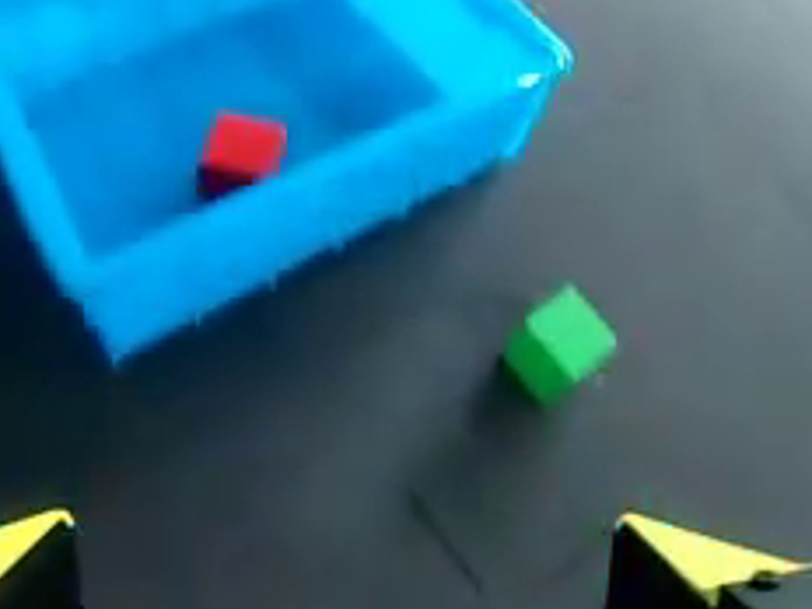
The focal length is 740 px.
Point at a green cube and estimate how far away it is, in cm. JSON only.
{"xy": [561, 341], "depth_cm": 27.2}
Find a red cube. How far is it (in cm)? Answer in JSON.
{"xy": [239, 148], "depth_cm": 29.5}
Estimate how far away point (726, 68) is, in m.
0.435
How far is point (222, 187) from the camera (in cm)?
30.3
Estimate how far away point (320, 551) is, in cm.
24.6
